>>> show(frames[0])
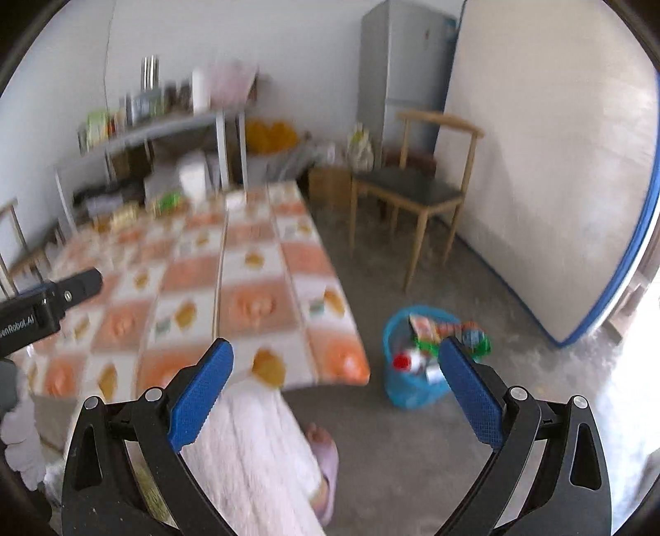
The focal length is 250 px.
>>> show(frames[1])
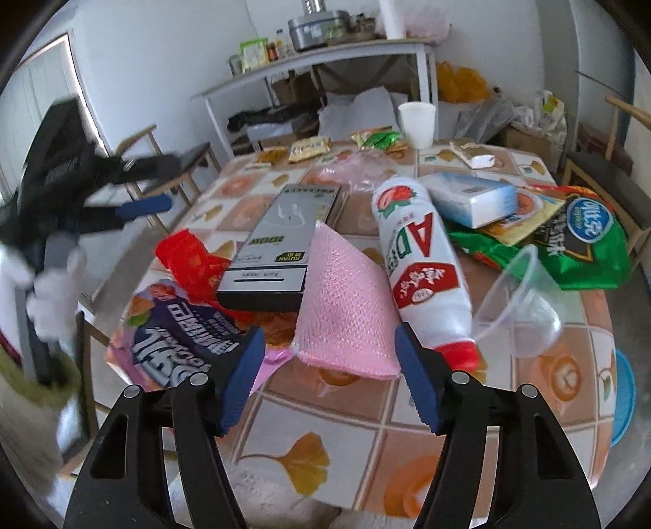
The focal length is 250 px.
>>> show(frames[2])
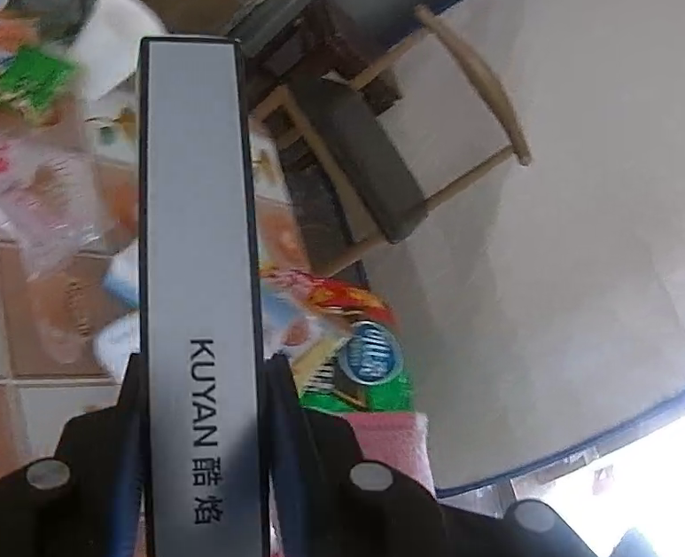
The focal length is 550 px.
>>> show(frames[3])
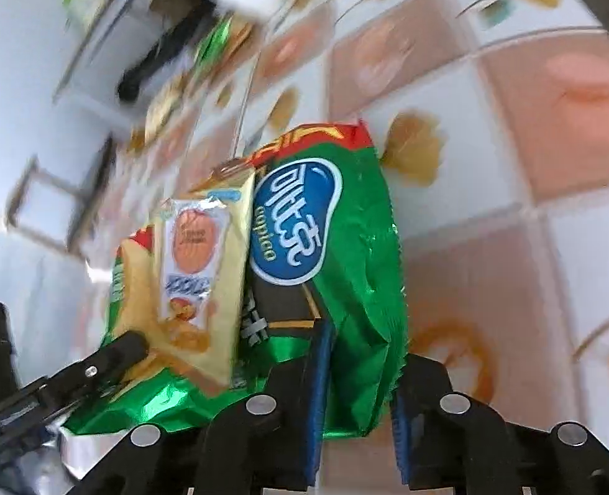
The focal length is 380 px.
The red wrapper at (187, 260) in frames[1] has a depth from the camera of 19.9 cm.
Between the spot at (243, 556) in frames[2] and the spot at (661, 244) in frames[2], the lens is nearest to the spot at (243, 556) in frames[2].
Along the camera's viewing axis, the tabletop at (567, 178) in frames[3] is 9.8 cm out.
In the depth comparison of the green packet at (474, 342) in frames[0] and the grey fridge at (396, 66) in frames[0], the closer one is the green packet.
